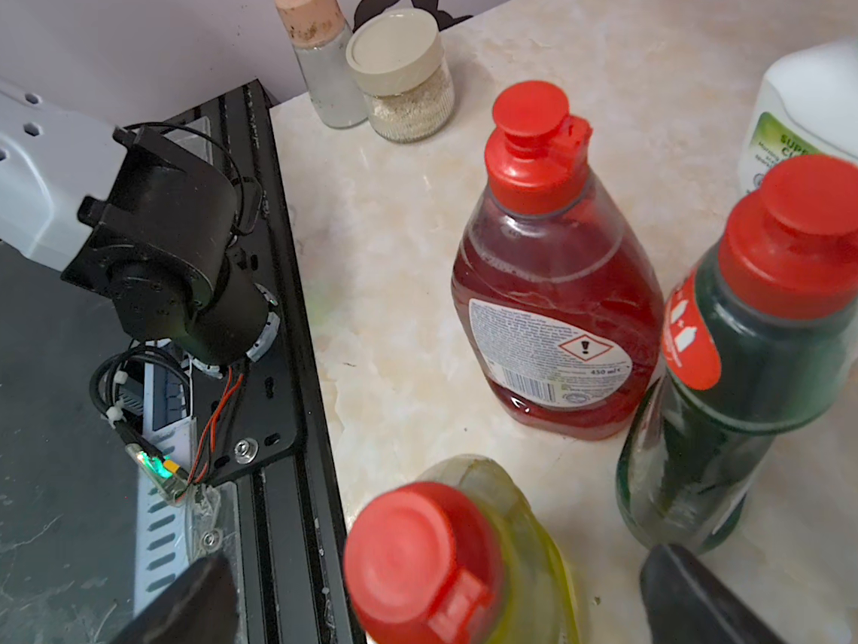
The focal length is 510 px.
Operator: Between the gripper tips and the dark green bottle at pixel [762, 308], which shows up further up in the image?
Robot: the dark green bottle at pixel [762, 308]
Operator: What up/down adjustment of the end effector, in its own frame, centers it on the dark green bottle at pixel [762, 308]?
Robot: up: 3.2 centimetres
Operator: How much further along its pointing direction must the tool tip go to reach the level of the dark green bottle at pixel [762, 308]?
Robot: 4.3 centimetres
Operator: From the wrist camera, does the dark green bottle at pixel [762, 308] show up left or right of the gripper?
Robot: right
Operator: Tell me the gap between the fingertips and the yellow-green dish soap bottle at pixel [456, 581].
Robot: 0.8 centimetres
